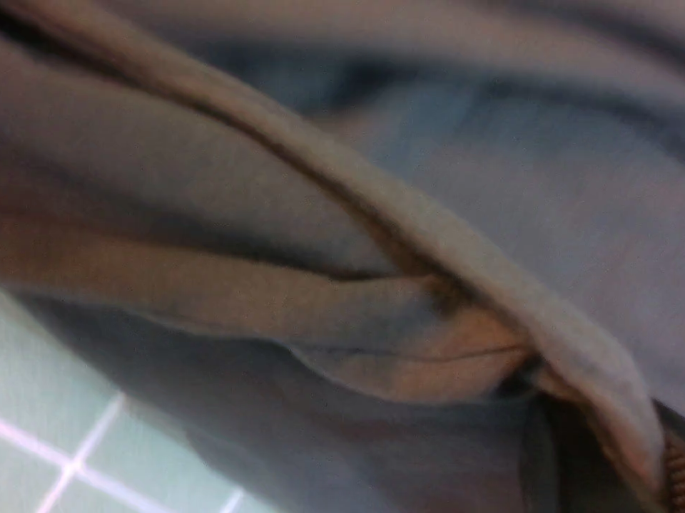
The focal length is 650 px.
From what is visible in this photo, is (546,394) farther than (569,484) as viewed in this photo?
Yes

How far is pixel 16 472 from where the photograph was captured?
182 mm

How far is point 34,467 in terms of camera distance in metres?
0.183

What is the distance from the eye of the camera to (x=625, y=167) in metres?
0.181

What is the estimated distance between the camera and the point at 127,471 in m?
0.189

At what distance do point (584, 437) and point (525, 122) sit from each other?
101mm

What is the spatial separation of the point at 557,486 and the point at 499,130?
0.354ft

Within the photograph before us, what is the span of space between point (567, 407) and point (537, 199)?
8.5cm

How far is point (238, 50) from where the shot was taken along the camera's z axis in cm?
15.0

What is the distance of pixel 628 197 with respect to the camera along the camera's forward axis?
0.595ft

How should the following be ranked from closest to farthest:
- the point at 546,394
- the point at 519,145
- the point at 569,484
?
the point at 569,484, the point at 546,394, the point at 519,145

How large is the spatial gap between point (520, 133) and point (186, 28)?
88mm

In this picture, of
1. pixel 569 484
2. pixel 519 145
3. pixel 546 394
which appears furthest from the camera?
pixel 519 145

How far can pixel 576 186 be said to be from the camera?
177 millimetres

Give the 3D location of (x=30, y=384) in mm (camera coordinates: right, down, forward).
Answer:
(-85, 35, 179)

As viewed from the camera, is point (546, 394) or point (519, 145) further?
point (519, 145)

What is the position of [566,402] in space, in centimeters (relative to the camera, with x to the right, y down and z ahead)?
(3.5, 2.3, 10.1)

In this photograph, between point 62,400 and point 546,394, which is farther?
point 62,400

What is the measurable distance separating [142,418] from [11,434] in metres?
0.034

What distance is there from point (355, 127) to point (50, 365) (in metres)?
0.105

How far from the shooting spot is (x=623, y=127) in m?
0.180

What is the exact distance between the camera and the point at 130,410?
0.613 feet

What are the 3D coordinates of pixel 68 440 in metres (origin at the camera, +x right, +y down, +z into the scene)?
(-0.077, 0.052, 0.184)
